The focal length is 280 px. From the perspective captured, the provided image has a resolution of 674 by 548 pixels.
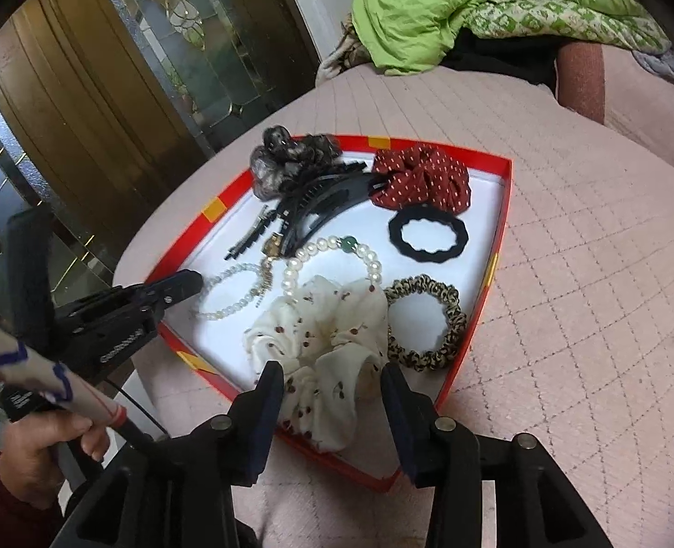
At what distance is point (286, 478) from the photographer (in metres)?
0.128

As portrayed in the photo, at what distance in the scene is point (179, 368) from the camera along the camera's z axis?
20.0cm

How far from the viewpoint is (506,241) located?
0.616ft

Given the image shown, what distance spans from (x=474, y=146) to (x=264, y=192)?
0.238 meters

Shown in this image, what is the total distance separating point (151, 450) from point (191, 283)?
0.162 m

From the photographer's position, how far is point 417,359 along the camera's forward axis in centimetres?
14.0

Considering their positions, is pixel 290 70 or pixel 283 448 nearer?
pixel 283 448

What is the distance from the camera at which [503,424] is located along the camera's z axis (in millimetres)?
115

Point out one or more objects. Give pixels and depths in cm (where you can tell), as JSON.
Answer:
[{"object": "leopard scrunchie", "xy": [427, 318], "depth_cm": 15.9}, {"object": "white cherry-print scrunchie", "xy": [321, 332], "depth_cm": 14.0}, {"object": "black ring scrunchie", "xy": [427, 235]}, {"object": "red dotted scrunchie", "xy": [420, 175], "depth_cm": 20.0}, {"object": "pearl bracelet", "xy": [332, 243]}]

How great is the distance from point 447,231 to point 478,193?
59mm

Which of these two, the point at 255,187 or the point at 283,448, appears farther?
the point at 255,187

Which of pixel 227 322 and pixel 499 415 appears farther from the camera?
pixel 227 322

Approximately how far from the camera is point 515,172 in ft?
0.762

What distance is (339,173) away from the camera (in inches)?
8.55

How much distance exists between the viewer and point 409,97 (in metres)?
0.402

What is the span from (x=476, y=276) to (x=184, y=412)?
9.19 inches

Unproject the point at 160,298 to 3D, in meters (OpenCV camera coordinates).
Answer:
(-0.120, 0.014, 0.166)

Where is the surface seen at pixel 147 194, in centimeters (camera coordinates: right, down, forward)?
(-55.9, -24.8, 68.5)
